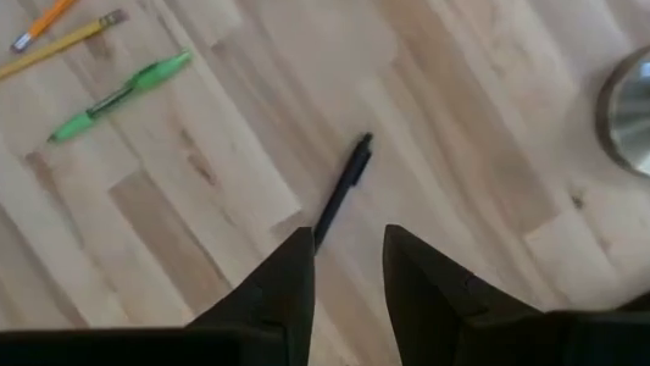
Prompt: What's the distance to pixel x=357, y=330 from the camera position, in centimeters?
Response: I'd say 32.6 centimeters.

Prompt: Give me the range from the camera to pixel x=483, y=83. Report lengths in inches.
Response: Roughly 11.6 inches from the viewpoint.

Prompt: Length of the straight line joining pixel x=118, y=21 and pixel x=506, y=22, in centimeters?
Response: About 29.5 centimeters apart.

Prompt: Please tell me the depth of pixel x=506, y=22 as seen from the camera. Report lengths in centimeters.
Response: 28.7 centimeters.

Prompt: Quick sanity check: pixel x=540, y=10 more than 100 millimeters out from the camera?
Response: yes

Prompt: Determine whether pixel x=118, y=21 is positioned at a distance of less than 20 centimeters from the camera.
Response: no

